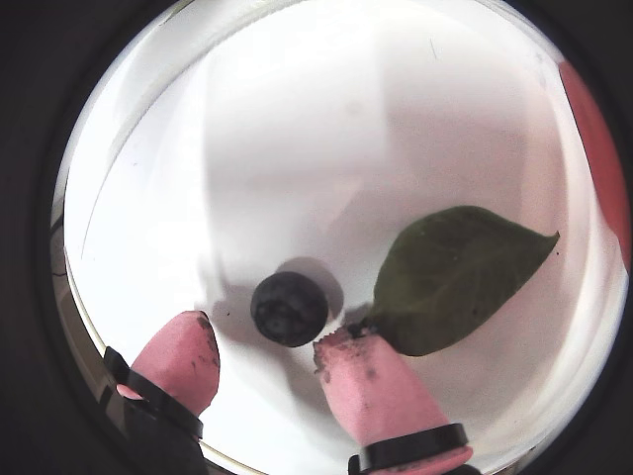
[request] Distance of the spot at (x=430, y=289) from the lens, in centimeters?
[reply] Roughly 11.3cm
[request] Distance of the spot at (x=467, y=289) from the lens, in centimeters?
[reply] Roughly 11.3cm
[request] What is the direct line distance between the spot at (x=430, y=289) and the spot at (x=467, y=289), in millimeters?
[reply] Roughly 12mm
